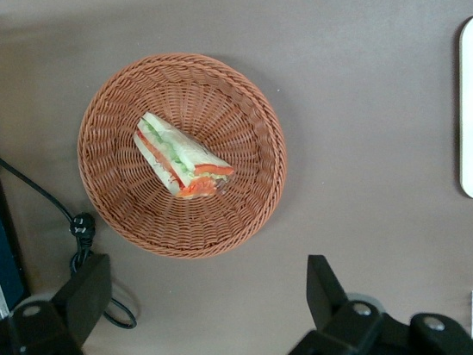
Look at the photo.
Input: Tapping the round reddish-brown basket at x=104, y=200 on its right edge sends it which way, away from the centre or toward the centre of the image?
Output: away from the centre
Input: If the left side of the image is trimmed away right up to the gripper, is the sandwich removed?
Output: yes
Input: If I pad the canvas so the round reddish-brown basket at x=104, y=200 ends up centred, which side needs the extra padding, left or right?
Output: left
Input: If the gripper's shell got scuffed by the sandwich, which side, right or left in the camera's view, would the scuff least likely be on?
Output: right
